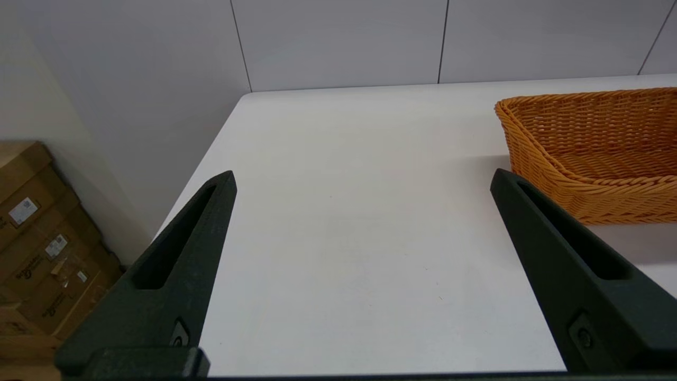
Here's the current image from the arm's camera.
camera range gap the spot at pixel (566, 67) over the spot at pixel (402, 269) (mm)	317
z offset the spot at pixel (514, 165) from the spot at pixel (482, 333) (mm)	120
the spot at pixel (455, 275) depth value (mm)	349
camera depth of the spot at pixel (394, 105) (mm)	634
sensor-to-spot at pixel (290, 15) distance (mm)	615
